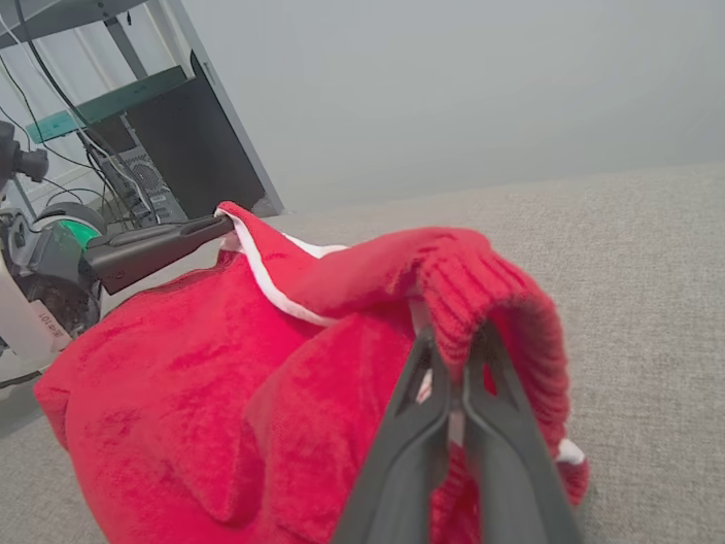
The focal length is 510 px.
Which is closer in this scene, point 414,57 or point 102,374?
point 102,374

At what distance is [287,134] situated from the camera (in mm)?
841

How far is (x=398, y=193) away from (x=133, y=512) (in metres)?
0.66

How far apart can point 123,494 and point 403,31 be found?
61.1cm

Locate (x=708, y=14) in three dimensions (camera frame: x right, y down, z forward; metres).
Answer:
(0.354, -0.269, 0.474)

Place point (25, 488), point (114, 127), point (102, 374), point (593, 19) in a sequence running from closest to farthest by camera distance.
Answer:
point (102, 374) < point (25, 488) < point (593, 19) < point (114, 127)

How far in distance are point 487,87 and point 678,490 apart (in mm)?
591

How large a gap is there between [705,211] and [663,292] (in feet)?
0.26

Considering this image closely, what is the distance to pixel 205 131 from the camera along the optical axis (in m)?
1.58

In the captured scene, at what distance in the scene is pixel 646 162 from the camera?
1.905 ft

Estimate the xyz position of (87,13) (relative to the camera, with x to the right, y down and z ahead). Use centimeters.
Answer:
(-70.9, -67.3, 146.0)

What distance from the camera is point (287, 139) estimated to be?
0.85m

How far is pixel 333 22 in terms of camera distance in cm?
68.7

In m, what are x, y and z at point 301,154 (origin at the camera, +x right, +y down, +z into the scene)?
(-0.095, -0.190, 0.852)

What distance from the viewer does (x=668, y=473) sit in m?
0.13

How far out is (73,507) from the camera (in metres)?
0.24

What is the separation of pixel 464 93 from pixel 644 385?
564 mm

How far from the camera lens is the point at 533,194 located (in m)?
0.35

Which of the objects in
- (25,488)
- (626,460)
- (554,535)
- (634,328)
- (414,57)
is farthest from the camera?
(414,57)

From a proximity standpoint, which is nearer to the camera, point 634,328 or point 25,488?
point 634,328

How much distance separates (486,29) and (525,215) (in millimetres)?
380

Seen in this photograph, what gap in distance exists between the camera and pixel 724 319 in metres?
0.17

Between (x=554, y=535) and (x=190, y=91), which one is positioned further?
(x=190, y=91)
